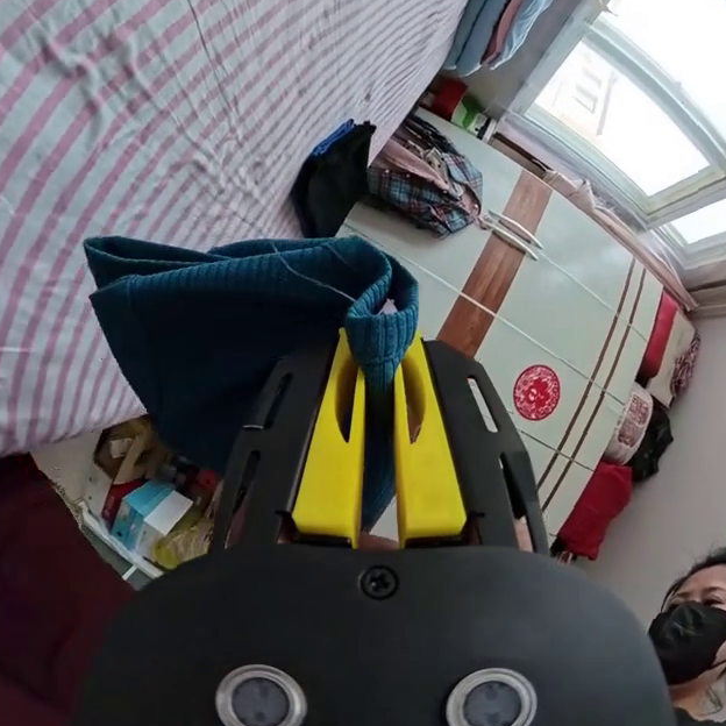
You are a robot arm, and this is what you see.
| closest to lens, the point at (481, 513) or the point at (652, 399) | the point at (481, 513) |
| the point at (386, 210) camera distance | 1.35 meters |
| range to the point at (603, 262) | 1.46 meters |
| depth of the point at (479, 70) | 1.14 meters |
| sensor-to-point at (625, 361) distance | 1.49 meters |
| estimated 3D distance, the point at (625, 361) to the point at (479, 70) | 1.74 meters |
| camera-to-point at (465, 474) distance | 0.07 meters |
